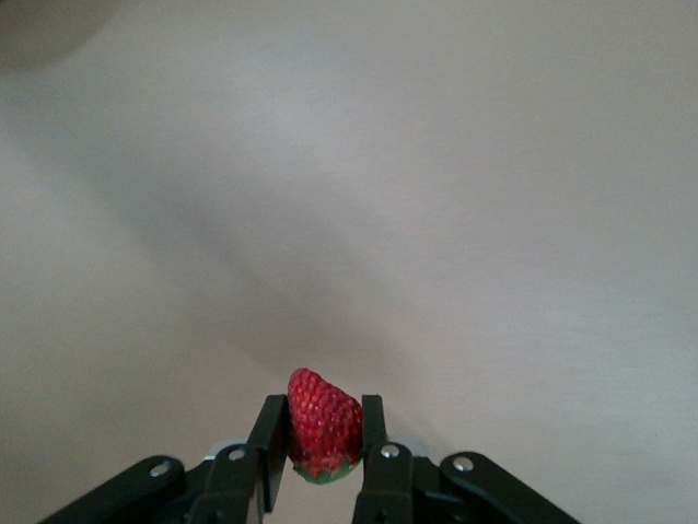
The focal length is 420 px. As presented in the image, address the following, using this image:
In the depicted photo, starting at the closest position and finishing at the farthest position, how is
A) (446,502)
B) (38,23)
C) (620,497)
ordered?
(446,502) → (620,497) → (38,23)

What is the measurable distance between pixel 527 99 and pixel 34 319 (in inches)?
11.49

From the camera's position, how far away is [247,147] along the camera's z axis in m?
0.23

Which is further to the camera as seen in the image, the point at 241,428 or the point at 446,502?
the point at 241,428

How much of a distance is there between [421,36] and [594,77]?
8.6 cm

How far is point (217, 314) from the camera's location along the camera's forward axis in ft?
0.74

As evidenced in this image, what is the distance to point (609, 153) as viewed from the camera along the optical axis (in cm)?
19.9

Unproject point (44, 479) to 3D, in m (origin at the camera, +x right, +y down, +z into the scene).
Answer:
(-0.170, 0.121, 0.234)

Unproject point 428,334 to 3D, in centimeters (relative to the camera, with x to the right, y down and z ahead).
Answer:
(3.9, 3.6, 21.0)

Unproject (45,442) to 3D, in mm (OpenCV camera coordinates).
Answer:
(-170, 101, 235)

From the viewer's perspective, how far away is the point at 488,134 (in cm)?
20.7

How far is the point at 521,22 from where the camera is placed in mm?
206

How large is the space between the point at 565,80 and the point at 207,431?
0.830ft

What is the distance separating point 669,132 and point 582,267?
0.244ft

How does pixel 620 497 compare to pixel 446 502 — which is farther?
pixel 620 497

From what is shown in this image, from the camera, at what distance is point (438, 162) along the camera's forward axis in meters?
0.21

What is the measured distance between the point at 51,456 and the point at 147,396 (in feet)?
0.22

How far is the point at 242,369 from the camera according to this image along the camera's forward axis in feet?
0.73

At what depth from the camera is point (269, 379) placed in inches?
8.66

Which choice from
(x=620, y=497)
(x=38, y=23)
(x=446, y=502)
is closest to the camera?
(x=446, y=502)

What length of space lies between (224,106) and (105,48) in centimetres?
8.2

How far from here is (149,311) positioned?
230 millimetres

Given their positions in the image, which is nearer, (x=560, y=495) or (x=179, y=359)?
(x=560, y=495)
